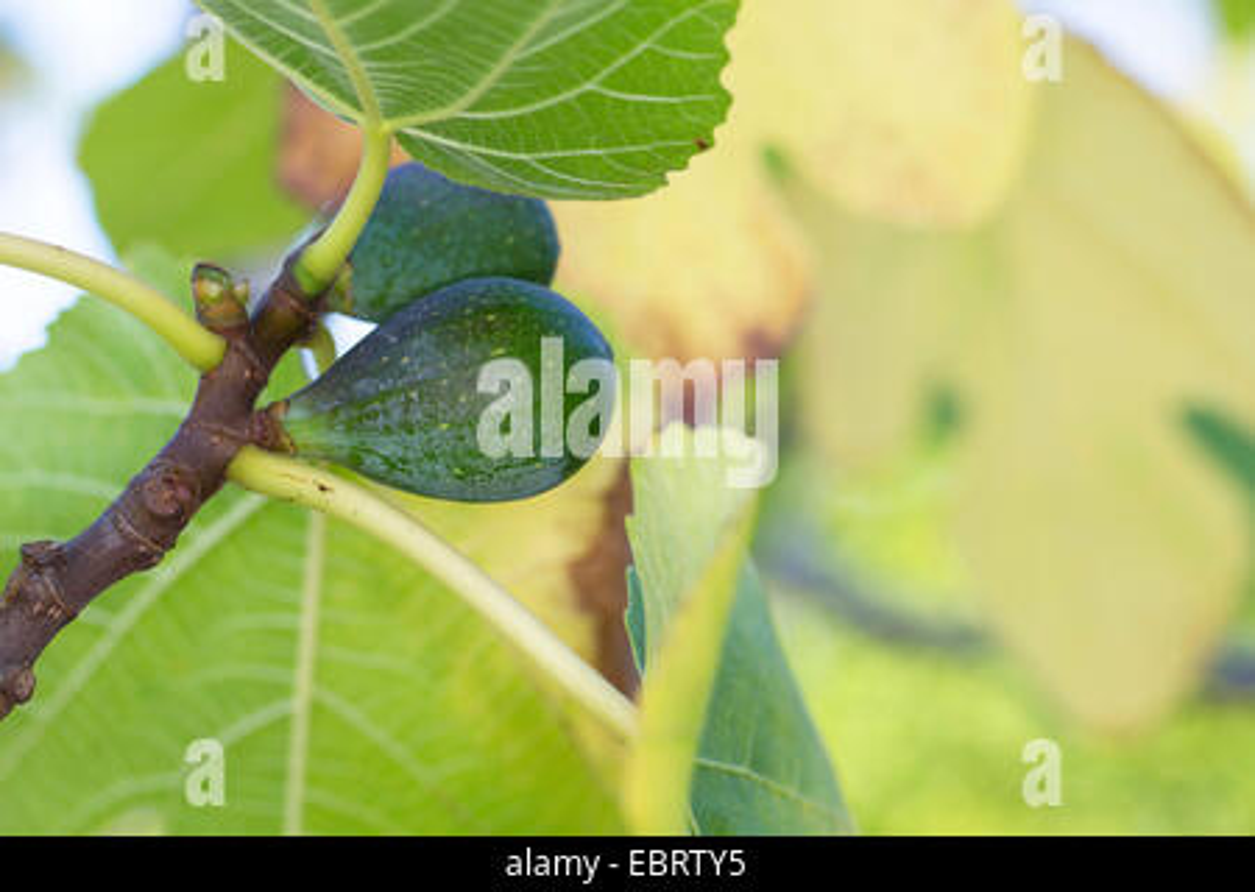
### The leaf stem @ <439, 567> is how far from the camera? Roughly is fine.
About 33cm.

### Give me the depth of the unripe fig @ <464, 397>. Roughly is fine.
32cm, roughly.

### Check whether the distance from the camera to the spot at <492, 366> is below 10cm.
No

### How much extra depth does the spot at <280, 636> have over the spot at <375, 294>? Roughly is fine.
by 10cm

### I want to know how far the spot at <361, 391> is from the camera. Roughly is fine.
Its depth is about 33cm.

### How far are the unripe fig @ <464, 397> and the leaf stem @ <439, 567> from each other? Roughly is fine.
Best guess: 3cm.

